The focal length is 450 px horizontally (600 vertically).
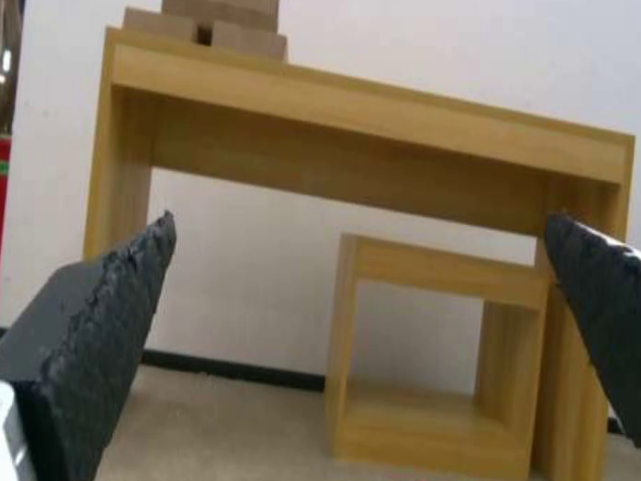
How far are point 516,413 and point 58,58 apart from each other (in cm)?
182.8

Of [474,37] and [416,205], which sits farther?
[474,37]

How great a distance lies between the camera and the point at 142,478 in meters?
1.025

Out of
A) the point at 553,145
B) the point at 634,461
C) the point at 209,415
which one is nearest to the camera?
the point at 553,145

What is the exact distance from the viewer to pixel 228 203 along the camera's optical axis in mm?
1724

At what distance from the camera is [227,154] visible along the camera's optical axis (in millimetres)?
1418

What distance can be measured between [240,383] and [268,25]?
38.48 inches

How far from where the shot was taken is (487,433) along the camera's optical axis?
1352mm

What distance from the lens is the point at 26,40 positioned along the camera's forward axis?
1630 millimetres

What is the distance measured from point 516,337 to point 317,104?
2.789ft

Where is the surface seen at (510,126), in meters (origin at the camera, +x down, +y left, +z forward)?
(-0.223, -0.496, 1.161)

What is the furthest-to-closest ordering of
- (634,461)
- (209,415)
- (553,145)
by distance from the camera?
(634,461), (209,415), (553,145)

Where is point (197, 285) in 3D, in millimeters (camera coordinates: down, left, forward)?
(128, 467, 1709)

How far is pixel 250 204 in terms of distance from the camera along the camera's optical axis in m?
1.731

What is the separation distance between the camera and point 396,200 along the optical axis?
1.467 meters

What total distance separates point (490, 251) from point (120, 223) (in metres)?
1.367

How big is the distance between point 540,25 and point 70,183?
6.180 ft

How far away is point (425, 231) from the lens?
1.793m

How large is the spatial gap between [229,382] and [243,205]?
1.639ft

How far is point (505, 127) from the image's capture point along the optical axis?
3.810ft

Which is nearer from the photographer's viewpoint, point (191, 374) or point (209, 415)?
point (209, 415)

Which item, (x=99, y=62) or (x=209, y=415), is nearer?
(x=209, y=415)

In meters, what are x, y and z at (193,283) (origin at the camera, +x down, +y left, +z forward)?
(0.122, 0.481, 1.708)
